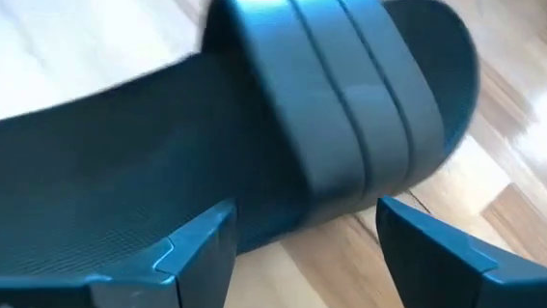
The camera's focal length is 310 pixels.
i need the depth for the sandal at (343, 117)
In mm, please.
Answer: About 106 mm
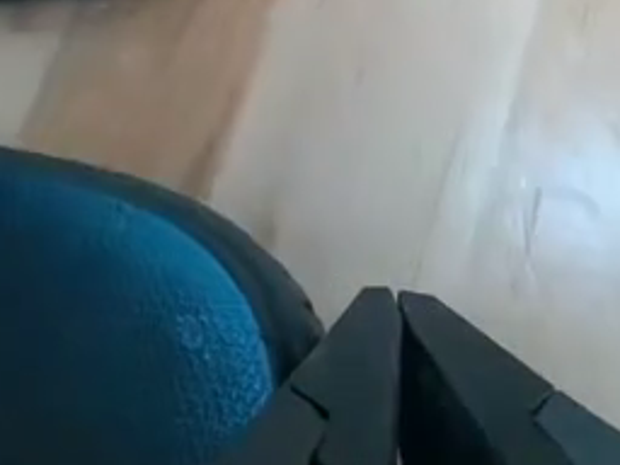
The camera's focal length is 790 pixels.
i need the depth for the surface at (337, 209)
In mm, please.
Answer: About 136 mm
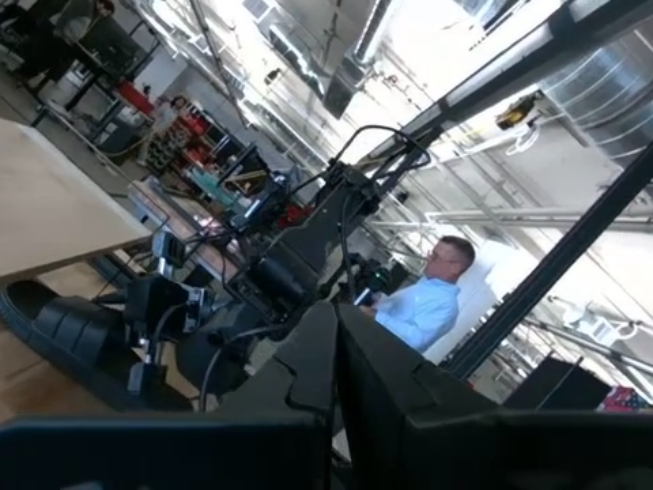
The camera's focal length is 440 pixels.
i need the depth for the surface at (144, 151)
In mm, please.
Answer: About 4816 mm
